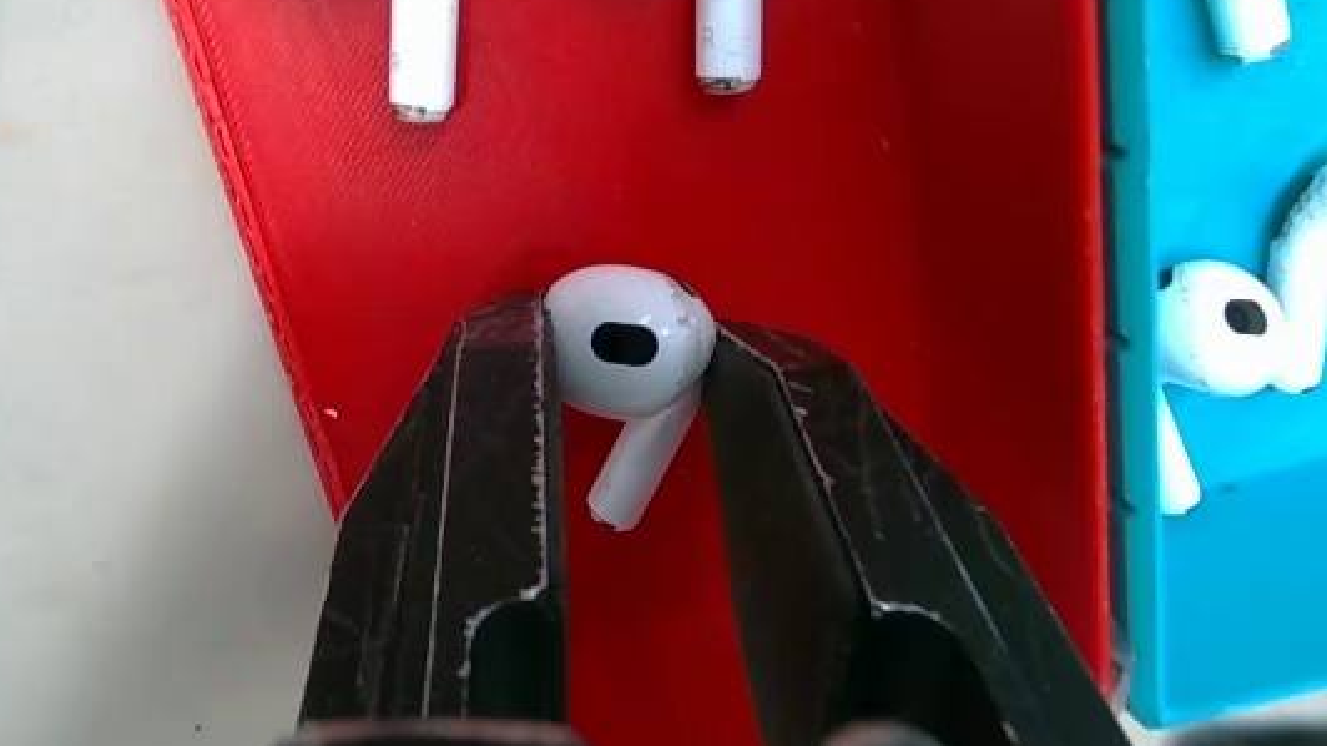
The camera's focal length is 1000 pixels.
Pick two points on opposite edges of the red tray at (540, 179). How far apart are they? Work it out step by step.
Physical size ≈ 7.7 cm
Edge pixels: (225, 179), (1098, 179)
Size in the image = 1098 - 225 = 873 px
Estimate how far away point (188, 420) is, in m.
0.107
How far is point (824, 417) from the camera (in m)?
0.076
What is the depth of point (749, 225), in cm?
10.3
